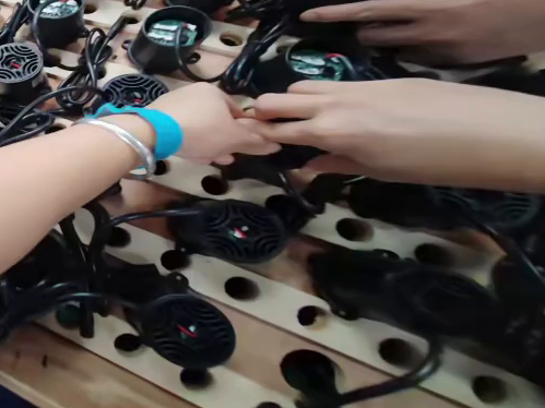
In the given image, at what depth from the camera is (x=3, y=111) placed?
27.3 centimetres

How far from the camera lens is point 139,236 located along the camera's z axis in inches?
13.90

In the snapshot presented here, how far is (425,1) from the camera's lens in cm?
36.9

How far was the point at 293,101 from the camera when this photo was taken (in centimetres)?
27.9

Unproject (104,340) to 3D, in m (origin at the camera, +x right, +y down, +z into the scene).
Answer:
(-0.110, 0.163, 0.335)

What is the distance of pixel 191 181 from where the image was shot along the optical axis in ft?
1.235

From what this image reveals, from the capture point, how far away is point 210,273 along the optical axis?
379 millimetres

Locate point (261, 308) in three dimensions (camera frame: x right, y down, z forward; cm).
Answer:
(-0.2, 11.5, 39.6)

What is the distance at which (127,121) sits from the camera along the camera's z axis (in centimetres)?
20.7

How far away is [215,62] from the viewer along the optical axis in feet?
1.347

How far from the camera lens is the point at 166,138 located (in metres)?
0.220
